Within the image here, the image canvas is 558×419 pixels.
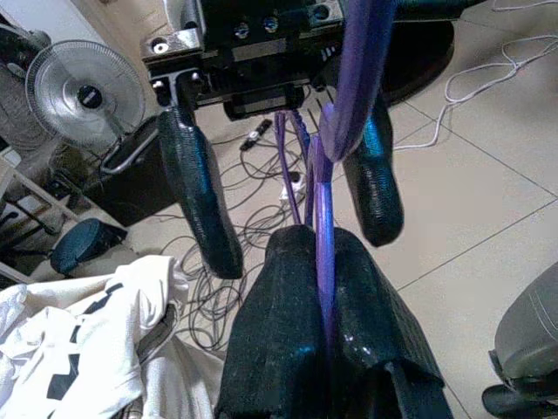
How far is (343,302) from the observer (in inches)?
2.52

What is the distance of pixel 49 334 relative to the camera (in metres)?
0.46

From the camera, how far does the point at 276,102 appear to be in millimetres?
165

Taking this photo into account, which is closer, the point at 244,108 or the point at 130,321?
the point at 244,108

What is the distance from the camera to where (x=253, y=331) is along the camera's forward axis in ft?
0.20

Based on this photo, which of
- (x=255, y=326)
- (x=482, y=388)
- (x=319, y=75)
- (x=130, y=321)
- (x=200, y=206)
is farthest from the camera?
(x=482, y=388)

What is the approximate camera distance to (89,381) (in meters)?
0.34

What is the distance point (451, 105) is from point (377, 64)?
1627mm

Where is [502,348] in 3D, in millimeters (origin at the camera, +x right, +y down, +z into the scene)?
(295, 185, 465)

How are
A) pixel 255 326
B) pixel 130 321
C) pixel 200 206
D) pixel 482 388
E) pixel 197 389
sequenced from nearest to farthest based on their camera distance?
pixel 255 326 < pixel 200 206 < pixel 130 321 < pixel 197 389 < pixel 482 388

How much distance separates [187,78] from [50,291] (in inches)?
19.39

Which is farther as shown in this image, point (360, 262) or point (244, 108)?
point (244, 108)

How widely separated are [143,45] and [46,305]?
1.652 feet

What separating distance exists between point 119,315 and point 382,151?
338 mm

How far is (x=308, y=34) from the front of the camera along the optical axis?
0.13 metres

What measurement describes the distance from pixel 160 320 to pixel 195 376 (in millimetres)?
135

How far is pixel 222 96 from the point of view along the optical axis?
5.95 inches

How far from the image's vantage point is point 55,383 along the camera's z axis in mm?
393

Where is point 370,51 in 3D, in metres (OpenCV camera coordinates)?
(0.014, -0.024, 0.055)

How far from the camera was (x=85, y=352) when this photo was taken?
36.0 cm

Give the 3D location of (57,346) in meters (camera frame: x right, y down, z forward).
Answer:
(-0.281, 0.175, 0.445)

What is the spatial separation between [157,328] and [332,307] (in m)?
0.36

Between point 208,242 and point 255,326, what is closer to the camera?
point 255,326
